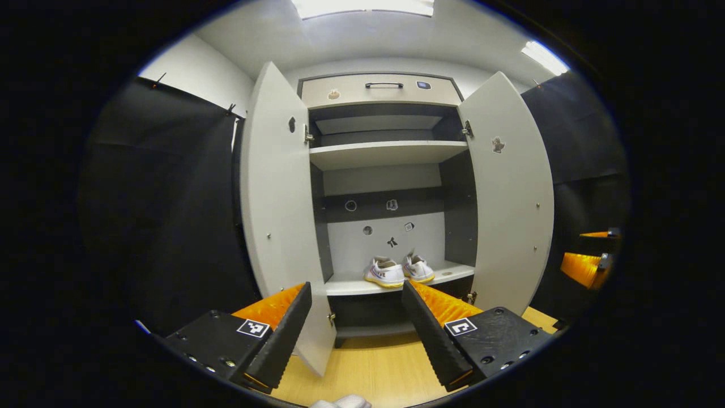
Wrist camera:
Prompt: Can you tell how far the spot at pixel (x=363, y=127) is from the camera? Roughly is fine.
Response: 64 centimeters

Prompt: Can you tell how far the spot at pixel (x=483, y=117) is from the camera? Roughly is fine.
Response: 33 centimeters

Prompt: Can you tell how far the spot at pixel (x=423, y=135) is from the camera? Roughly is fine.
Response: 70 centimeters

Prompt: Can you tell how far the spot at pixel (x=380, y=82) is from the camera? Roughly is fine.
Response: 42 centimeters

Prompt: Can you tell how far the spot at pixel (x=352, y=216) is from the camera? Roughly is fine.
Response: 70 centimeters

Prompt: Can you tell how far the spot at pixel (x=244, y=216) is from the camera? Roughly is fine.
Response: 18 centimeters

